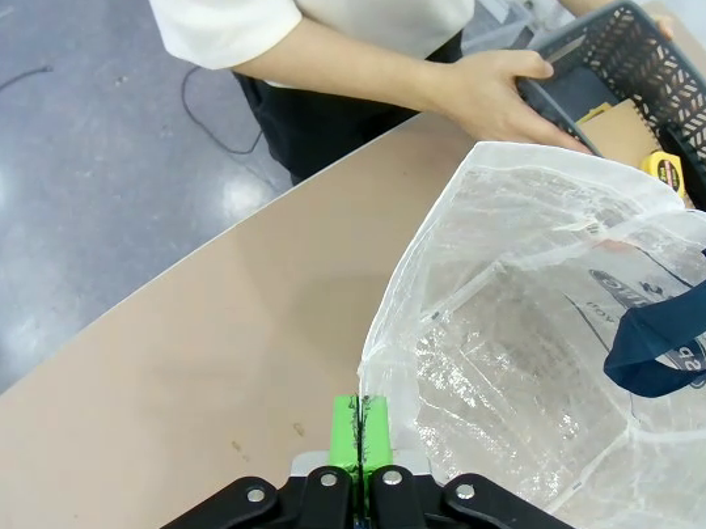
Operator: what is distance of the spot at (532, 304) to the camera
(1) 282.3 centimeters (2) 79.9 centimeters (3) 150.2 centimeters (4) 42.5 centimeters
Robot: (4)
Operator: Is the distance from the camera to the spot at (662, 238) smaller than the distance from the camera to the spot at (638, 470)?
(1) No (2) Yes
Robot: (2)
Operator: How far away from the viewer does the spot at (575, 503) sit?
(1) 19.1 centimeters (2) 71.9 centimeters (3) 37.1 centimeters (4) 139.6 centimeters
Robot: (3)
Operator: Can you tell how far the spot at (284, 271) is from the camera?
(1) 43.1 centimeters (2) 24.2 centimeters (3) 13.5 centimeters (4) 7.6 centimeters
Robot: (1)
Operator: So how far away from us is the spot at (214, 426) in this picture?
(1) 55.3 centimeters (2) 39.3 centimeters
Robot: (2)
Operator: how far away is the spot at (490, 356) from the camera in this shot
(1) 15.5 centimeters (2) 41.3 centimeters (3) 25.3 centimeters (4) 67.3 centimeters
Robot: (2)
